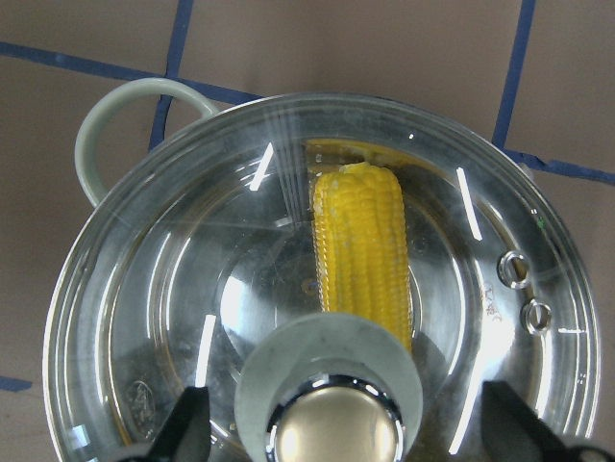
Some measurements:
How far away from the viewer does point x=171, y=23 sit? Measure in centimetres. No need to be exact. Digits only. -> 31
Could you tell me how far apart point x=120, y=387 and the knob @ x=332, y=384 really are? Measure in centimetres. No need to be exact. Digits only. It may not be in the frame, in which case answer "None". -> 13
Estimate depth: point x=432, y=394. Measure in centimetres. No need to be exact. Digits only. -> 27
